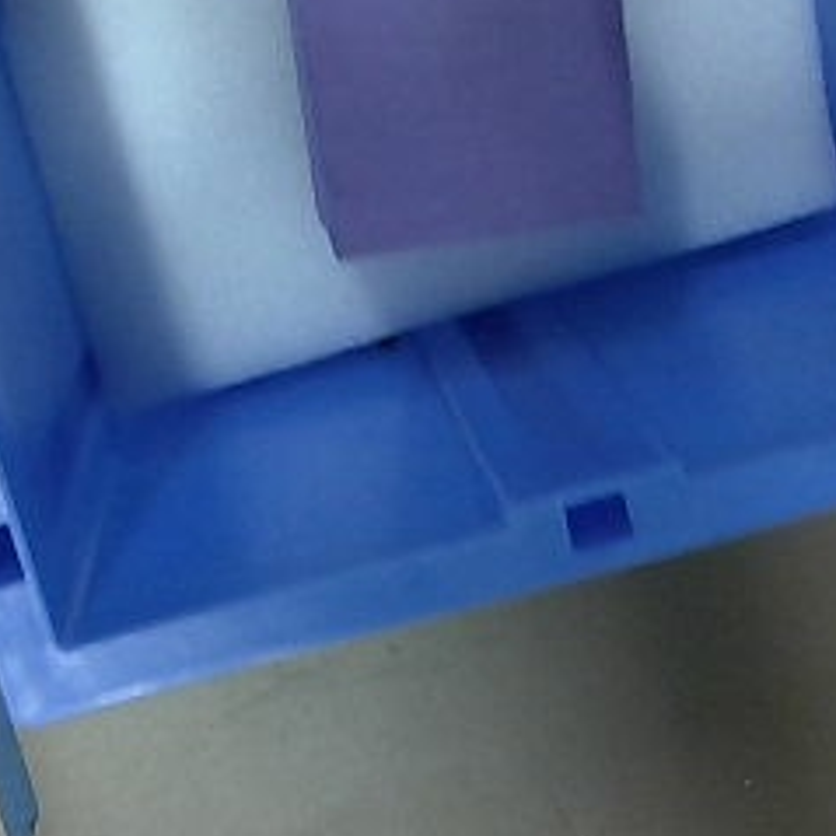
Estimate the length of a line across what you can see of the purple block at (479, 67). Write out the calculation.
Real size ≈ 5.7 cm
Endpoints: (300, 92), (623, 48)
Size in the image = √((623 - 300)² + (92 - 48)²) = 326 px
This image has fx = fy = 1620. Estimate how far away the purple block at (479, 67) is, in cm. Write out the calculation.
Distance from the camera = focal length × real size / size in the image = 1620 × 5.7 / 326 = 28.3 cm
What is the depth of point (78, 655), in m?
0.256
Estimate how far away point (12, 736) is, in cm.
40.7
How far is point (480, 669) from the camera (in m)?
0.410
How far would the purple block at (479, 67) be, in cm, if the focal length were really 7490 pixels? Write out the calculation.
Distance from the camera = focal length × real size / size in the image = 7490 × 5.7 / 326 = 131.0 cm
